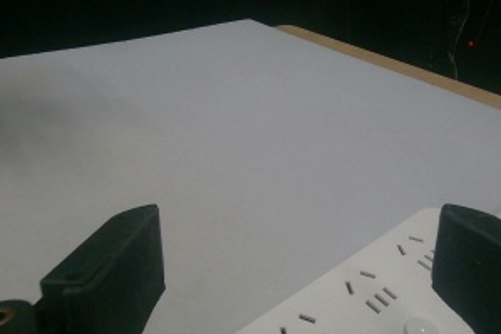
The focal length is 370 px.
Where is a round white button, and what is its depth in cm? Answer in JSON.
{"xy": [421, 331], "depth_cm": 15.9}
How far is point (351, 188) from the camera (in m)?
0.292
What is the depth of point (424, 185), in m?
0.298
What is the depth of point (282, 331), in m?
0.159
